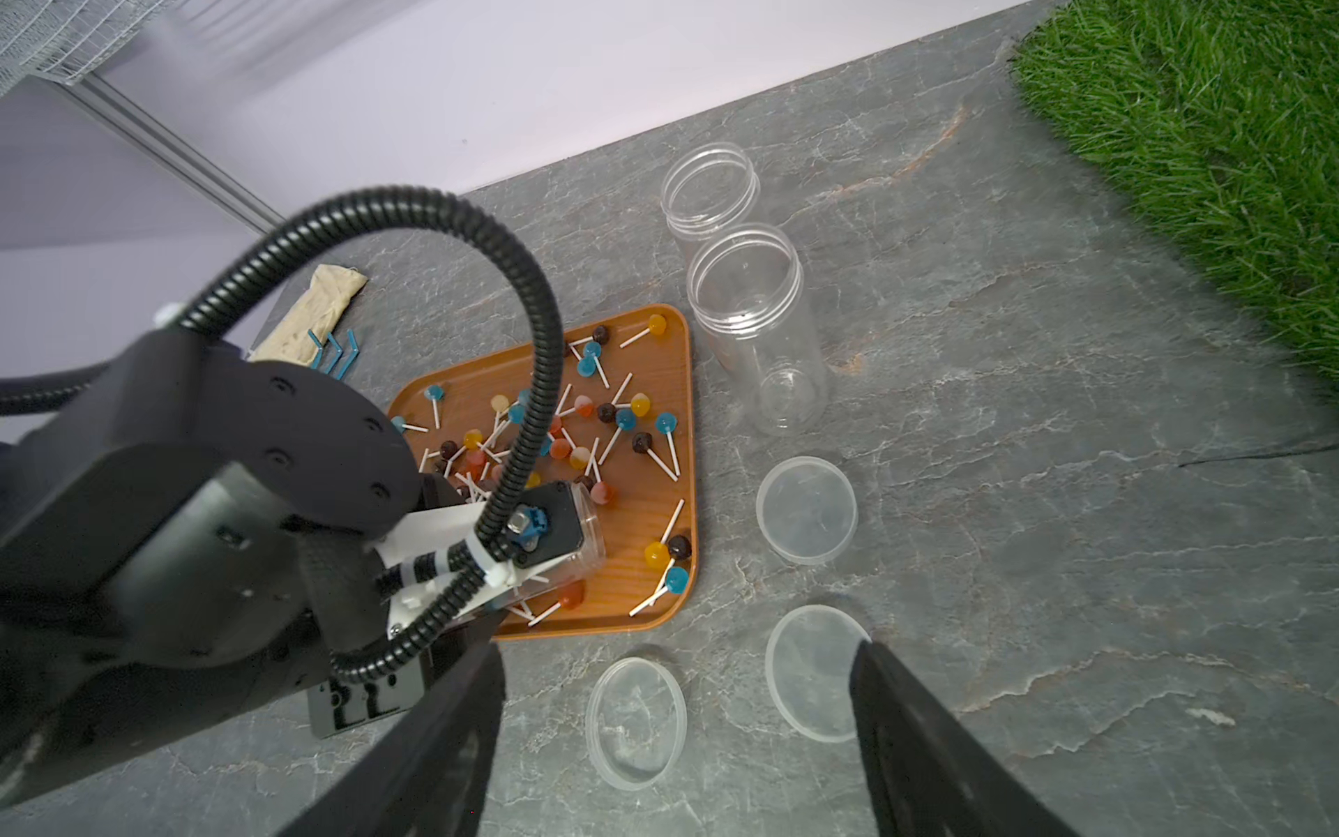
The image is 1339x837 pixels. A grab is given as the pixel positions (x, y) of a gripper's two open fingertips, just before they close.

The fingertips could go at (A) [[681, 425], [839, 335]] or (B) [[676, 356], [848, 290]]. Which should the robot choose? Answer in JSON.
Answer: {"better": "B", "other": "slips"}

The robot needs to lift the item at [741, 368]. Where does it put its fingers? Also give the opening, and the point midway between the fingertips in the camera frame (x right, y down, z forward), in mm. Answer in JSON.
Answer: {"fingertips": [[686, 342], [825, 280]], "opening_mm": 74, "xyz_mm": [41, -45, 239]}

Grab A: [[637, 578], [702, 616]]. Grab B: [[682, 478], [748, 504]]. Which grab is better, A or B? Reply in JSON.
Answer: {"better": "A", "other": "off_balance"}

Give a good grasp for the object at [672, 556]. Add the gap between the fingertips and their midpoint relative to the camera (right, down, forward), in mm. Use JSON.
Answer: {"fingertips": [[626, 555], [729, 590]], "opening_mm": 71, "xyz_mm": [1, 92, 283]}

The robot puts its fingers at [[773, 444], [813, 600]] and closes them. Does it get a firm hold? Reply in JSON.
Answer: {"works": false, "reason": "blocked"}

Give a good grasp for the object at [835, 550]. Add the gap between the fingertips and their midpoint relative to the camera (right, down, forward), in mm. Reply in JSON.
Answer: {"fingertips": [[746, 538], [870, 481]], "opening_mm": 77, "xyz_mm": [77, 56, 271]}

